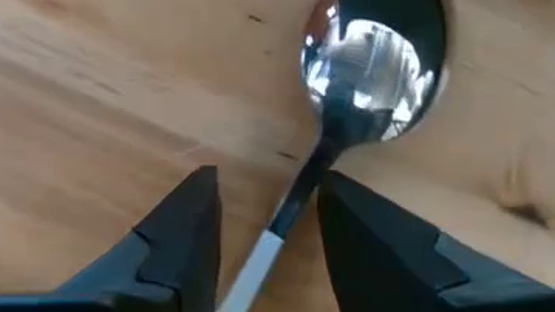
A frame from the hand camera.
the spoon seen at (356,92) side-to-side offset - 1.3 cm to the right
